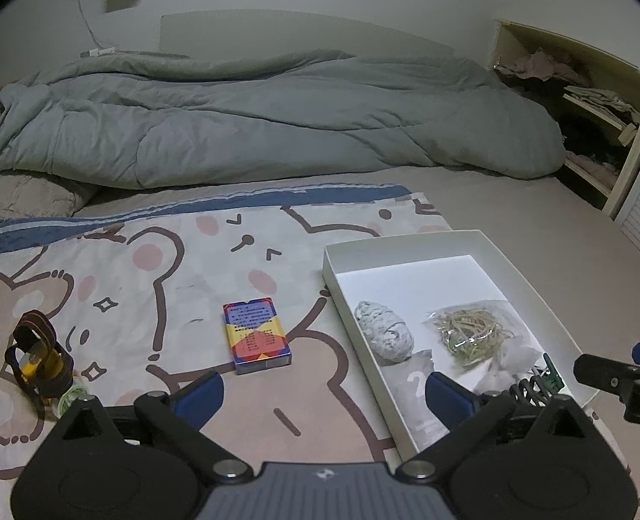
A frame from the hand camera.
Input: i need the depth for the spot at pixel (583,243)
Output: 25.8 in.
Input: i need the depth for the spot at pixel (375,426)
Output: 10.8 in.
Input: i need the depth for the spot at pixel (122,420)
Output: 3.0 in.
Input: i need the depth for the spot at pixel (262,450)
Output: 9.6 in.
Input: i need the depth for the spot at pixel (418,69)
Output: 36.6 in.
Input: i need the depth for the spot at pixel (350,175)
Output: 28.2 in.
